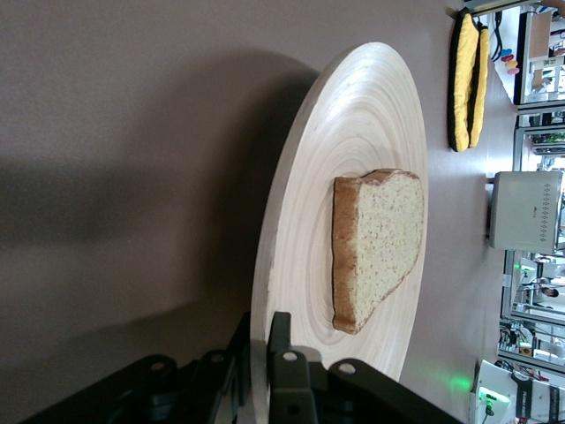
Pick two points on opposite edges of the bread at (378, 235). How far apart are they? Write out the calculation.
True span ≈ 11.0 cm
Opposite edges: (378, 170), (378, 306)
Span in pixels = 306 - 170 = 136 px
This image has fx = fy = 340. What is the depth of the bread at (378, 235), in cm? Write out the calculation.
Depth = focal length × true span / span in pixels = 340 × 11.0 / 136 = 27.5 cm
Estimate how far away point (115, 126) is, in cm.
14.5
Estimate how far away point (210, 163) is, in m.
0.186
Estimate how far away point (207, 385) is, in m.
0.099
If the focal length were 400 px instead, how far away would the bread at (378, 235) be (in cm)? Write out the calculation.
Depth = focal length × true span / span in pixels = 400 × 11.0 / 136 = 32.4 cm
